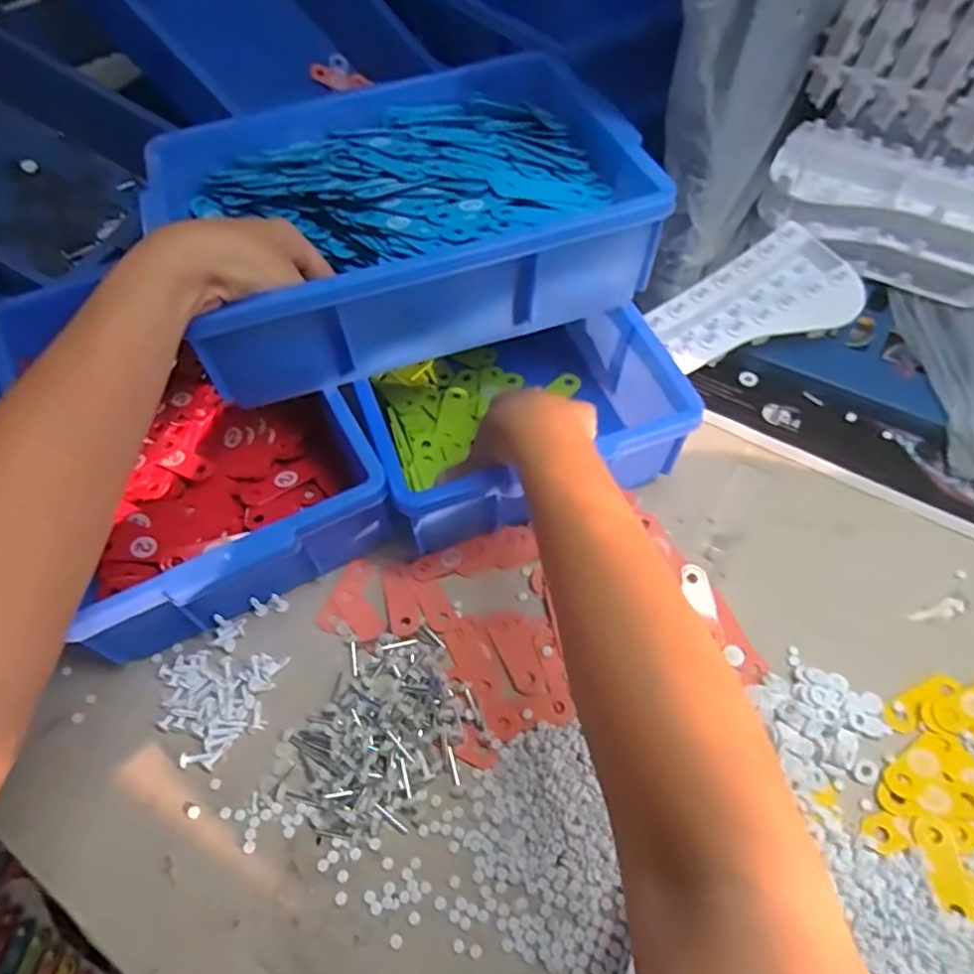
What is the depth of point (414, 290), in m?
0.462
